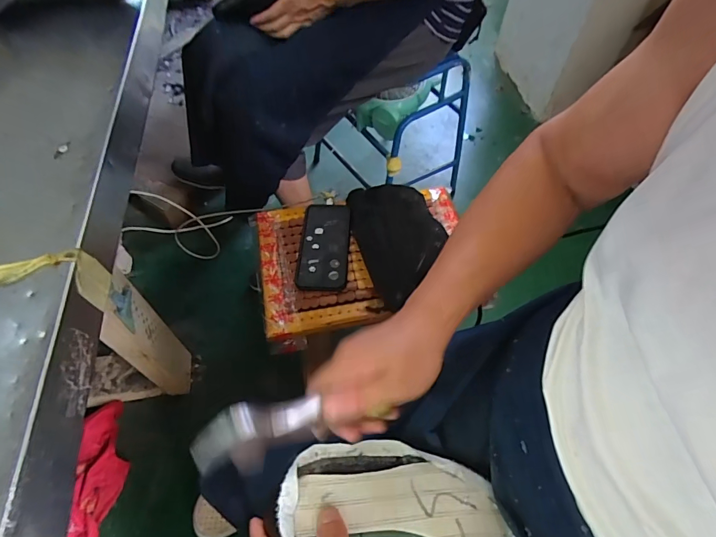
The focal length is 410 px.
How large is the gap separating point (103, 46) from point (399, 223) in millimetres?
572

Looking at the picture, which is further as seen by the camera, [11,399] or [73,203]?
[73,203]

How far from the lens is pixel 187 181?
4.269 feet

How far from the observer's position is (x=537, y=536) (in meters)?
0.33

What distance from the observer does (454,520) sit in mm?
359

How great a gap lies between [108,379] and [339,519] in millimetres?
817

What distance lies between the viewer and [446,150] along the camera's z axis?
1.71 metres

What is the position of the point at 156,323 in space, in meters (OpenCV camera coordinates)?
(-0.414, 0.112, 0.840)

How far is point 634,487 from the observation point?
0.25 meters

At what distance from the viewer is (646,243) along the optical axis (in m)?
0.25

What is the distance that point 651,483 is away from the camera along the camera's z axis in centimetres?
23.9

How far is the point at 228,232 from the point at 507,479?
1.13 m

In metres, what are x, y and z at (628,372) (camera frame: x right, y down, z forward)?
(0.178, 0.068, 0.269)

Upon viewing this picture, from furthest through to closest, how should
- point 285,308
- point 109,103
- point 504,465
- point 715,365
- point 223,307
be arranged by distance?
1. point 223,307
2. point 285,308
3. point 109,103
4. point 504,465
5. point 715,365

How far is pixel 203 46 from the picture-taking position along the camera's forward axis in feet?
2.96

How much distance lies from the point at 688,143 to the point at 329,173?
1.38m

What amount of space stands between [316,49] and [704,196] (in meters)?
0.84

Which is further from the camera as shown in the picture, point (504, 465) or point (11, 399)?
point (504, 465)

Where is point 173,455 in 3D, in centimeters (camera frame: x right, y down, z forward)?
(-45.8, 46.6, 101.7)

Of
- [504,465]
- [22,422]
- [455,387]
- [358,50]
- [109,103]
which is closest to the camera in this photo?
[22,422]

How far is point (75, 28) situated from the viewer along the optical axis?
65.1cm

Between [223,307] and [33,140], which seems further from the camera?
[223,307]

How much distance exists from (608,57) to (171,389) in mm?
1808
